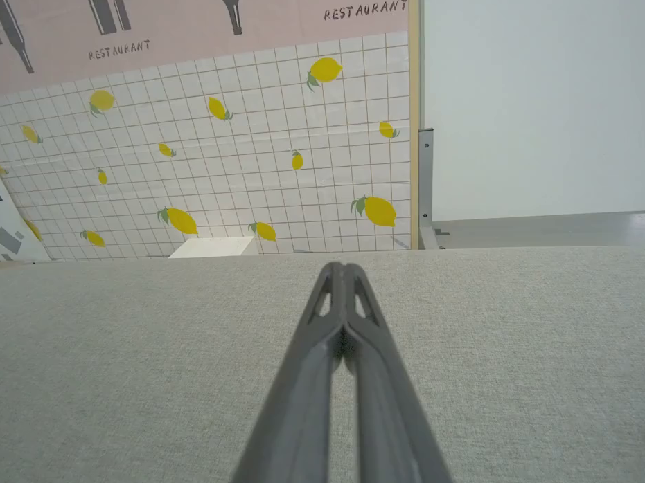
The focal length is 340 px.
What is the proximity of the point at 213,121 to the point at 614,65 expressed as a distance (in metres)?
1.047

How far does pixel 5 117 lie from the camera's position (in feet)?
3.178

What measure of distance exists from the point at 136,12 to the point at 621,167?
1349mm

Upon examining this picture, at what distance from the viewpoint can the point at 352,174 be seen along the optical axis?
2.924 ft

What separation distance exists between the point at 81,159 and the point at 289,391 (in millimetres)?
1194

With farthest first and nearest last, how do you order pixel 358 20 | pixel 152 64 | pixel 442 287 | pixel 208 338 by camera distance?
1. pixel 152 64
2. pixel 358 20
3. pixel 442 287
4. pixel 208 338

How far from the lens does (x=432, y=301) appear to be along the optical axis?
0.326m

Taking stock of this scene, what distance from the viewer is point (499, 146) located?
0.980m

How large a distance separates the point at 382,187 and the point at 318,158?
0.604 ft

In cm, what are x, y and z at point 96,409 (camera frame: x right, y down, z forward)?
(-17.3, 12.9, 26.1)

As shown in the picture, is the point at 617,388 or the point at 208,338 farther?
the point at 208,338

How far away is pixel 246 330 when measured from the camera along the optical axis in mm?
320

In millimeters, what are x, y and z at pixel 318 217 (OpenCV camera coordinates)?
(-10, -68, 968)

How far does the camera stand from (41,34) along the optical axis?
2.745 feet

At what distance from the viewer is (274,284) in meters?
0.391

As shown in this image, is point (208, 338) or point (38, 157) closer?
point (208, 338)

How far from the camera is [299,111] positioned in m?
0.838

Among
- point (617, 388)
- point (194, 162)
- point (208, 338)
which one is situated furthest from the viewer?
point (194, 162)

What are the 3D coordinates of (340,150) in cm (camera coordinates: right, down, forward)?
(4.7, -23.1, 86.6)

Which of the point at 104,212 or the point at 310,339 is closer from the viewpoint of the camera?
the point at 310,339

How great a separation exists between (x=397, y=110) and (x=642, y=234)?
0.872 metres

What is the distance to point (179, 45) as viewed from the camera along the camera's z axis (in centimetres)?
80.5

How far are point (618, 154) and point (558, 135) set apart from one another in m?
0.185
